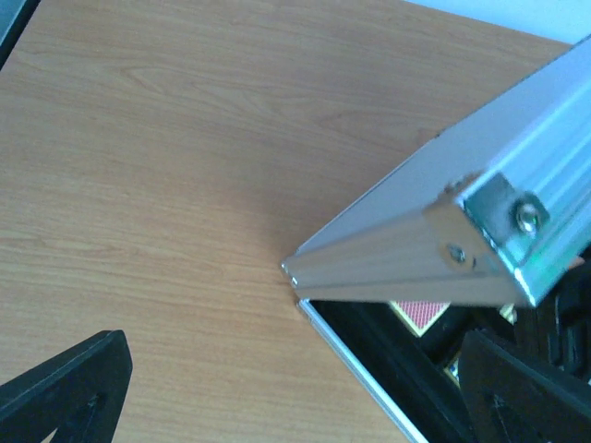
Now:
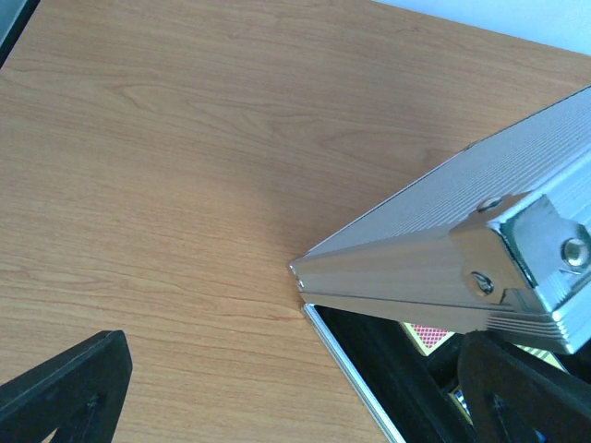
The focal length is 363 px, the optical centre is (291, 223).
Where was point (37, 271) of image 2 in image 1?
[52, 240]
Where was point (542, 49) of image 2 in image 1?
[525, 37]
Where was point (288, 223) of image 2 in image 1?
[289, 196]
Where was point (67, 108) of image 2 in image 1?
[77, 89]
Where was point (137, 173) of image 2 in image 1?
[145, 150]
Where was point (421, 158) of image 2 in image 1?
[413, 137]
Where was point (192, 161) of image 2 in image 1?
[198, 139]
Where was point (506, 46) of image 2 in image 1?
[492, 34]
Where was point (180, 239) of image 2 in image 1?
[188, 210]
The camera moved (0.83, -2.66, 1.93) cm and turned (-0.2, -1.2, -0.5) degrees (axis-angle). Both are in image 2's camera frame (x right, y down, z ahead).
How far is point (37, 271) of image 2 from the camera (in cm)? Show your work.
Match in image 1: (52, 240)
Lens distortion: small
With the camera's turn undone = (52, 240) rotated by (0.2, 1.2, 0.5) degrees = (63, 236)
Disparity in y = 236 - 271 = -35 px
Pixels from centre = 236 - 223 = 13 px
Depth = (focal length · move down - pixels from centre · move ahead) / disparity = (363 · (-2.66) - 13 · 1.93) / (-35) = (-965.58 - 25.09) / (-35) = -990.67 / (-35) = 28.3 cm
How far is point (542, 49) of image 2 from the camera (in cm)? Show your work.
Match in image 1: (525, 37)
Lens distortion: small
With the camera's turn undone = (525, 37) rotated by (0.2, 1.2, 0.5) degrees = (538, 35)
Disparity in y = 35 - 49 = -14 px
Pixels from centre = 35 - 223 = -188 px
Depth = (focal length · move down - pixels from centre · move ahead) / disparity = (363 · (-2.66) - (-188) · 1.93) / (-14) = (-965.58 - (-362.84)) / (-14) = -602.74 / (-14) = 43.1 cm
